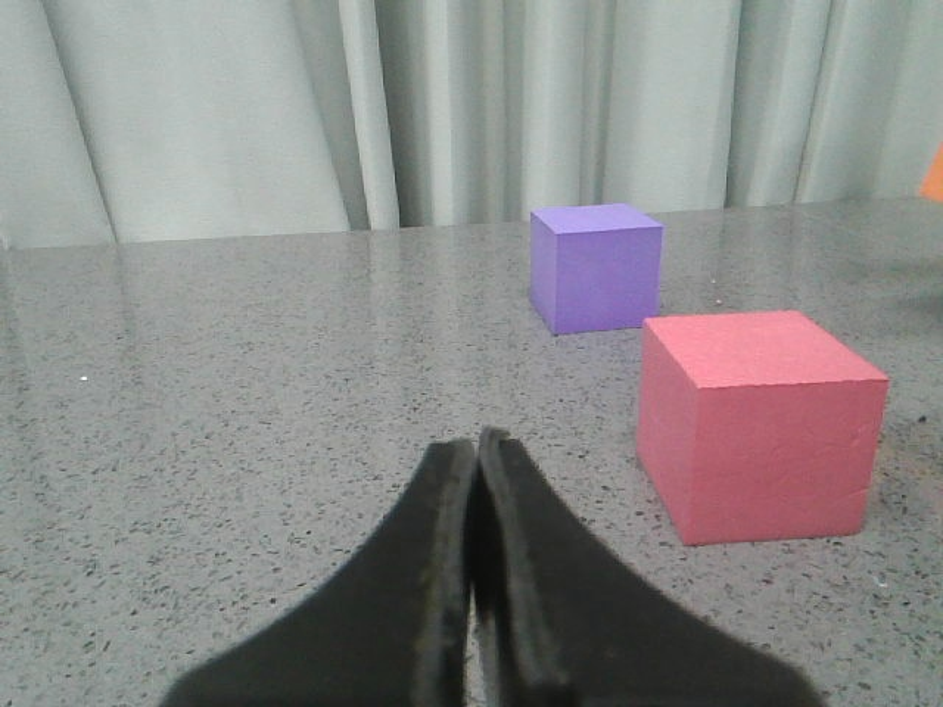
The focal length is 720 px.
What's the minimum gripper opening that fits around the purple cube near [594, 254], in mm?
77

What's the minimum gripper opening that fits around the pink-red cube near [761, 411], in mm?
86

What's farther from the viewpoint: the pink-red cube near [761, 411] or the purple cube near [594, 254]?
purple cube

